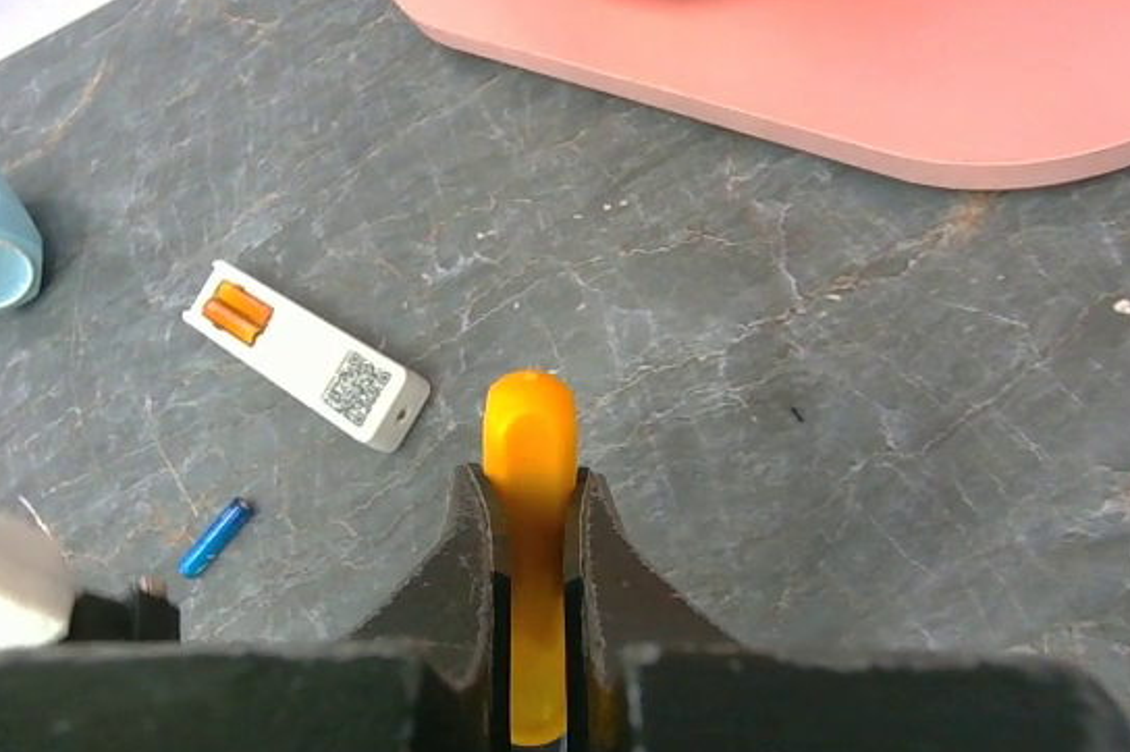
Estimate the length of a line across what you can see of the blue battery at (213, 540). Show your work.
Real span ~ 4.4 cm
Opposite edges: (184, 576), (245, 503)
Span in pixels = sqrt((245 - 184)**2 + (576 - 503)**2) = 95 px
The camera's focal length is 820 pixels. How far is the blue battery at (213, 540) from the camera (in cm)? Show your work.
Depth = focal length * real span / span in pixels = 820 * 4.4 / 95 = 38.0 cm
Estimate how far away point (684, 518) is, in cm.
28.1
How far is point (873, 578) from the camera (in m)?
0.249
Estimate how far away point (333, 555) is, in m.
0.341
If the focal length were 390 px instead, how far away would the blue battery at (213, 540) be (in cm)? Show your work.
Depth = focal length * real span / span in pixels = 390 * 4.4 / 95 = 18.1 cm
